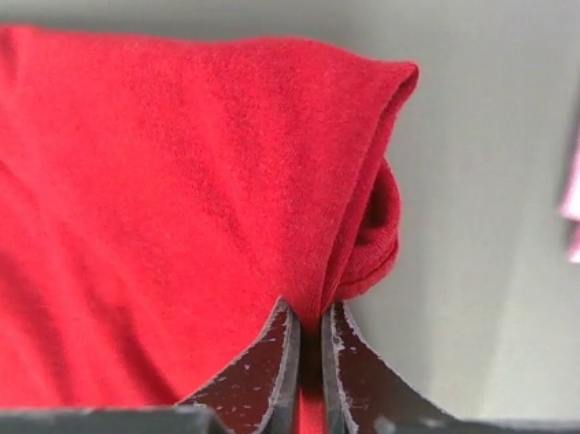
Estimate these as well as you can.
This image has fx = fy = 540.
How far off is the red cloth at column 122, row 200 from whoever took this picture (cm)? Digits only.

18.0

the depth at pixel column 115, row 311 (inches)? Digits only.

7.9

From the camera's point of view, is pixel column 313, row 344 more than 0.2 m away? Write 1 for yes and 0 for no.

0

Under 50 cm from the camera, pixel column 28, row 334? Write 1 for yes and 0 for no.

1

